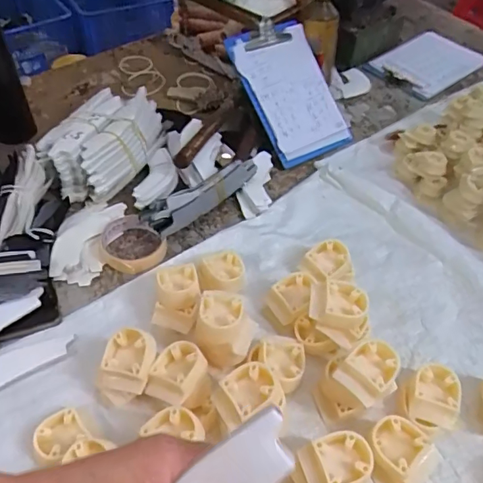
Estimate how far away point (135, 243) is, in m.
0.638
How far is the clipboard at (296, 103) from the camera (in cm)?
81.4
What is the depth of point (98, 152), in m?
0.709
